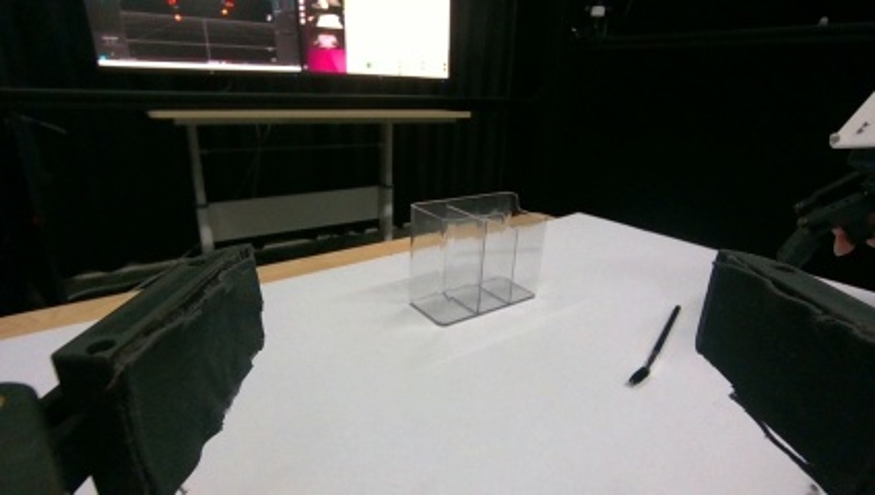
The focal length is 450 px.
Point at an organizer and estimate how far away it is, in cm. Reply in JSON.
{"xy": [475, 234], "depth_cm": 39.4}
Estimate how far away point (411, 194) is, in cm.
257.8
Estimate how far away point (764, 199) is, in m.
0.996
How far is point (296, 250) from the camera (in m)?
2.203
